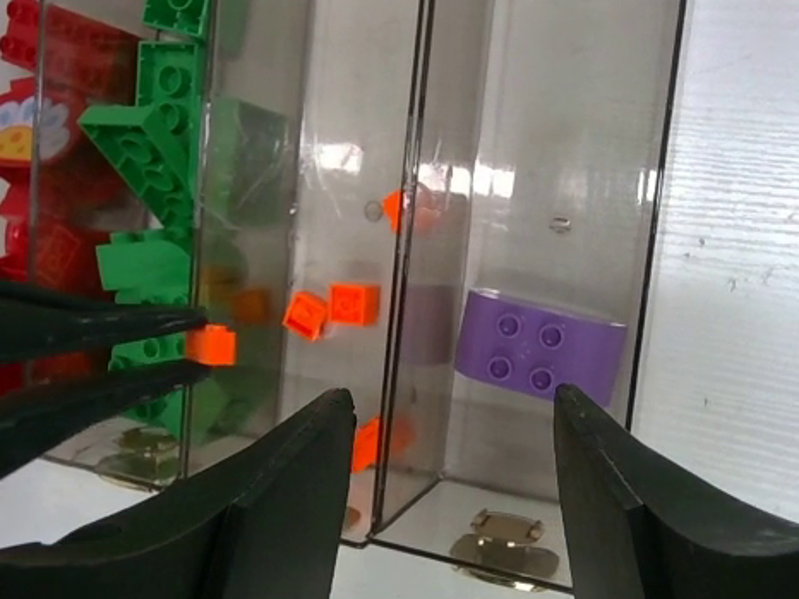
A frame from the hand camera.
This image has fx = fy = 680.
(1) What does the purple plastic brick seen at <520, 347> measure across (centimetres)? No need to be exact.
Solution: 3
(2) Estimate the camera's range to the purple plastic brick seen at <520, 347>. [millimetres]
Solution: 246
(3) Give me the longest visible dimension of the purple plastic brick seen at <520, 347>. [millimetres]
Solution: 59
